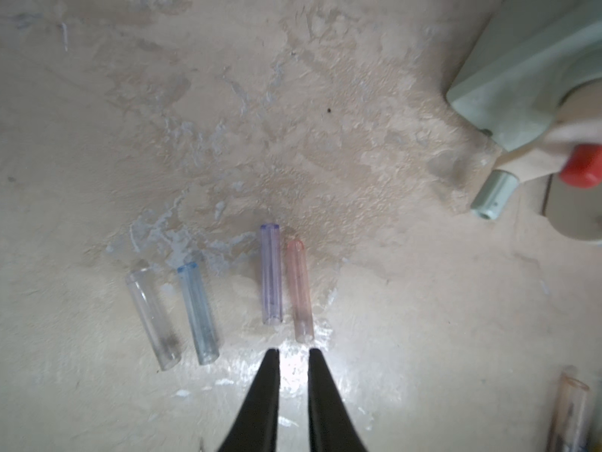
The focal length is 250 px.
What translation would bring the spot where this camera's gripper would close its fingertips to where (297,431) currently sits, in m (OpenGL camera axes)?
(0.000, -0.055, -0.042)

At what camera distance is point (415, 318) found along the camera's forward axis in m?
0.138

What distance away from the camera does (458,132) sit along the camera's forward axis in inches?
5.18

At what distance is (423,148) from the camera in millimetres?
131

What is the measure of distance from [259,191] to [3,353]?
0.149m

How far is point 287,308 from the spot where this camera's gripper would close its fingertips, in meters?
0.037

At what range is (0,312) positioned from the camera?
0.403ft

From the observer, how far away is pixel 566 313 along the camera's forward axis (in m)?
0.145

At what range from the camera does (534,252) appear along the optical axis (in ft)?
0.461

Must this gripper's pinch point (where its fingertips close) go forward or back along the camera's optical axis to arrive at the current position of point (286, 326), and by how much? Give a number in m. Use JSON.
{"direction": "forward", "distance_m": 0.037}

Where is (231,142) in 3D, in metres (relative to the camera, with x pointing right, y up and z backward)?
(-0.035, 0.039, -0.124)

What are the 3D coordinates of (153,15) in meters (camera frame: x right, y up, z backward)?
(-0.071, 0.095, -0.117)

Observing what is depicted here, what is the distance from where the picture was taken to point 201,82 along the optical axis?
12.1cm

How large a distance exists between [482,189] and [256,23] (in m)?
0.129

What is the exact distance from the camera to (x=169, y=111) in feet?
0.397

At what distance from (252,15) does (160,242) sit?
0.114 metres

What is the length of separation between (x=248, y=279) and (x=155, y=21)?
126 mm

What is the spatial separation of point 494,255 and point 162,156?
180 millimetres

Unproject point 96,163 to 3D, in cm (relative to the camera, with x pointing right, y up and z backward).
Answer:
(-10.0, 2.9, -12.1)

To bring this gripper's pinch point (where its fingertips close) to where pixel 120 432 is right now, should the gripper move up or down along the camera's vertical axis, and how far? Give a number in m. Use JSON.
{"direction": "down", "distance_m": 0.053}

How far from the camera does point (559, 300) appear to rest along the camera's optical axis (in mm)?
144

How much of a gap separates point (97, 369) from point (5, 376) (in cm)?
4.5
